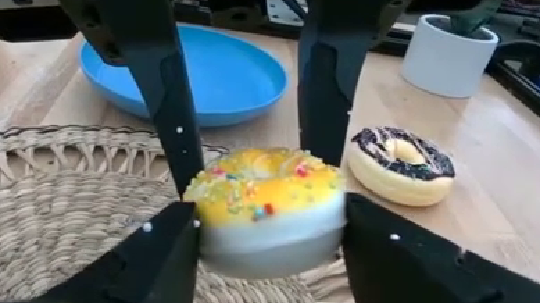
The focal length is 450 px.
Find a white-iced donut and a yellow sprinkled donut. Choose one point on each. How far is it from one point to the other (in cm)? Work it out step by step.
White-iced donut: pixel (399, 164), depth ≈ 33.5 cm
Yellow sprinkled donut: pixel (267, 193), depth ≈ 10.1 cm
Difference across the image ≈ 12.0 cm
Depth difference = 33.5 - 10.1 = 23.4 cm
Total distance = √(difference across the image² + depth difference²) = √(12.0² + 23.4²) = 26.3 cm
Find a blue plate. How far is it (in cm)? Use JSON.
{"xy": [235, 75], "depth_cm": 46.1}
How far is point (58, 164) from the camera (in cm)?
30.6
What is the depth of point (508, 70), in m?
0.615
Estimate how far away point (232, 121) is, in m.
0.368
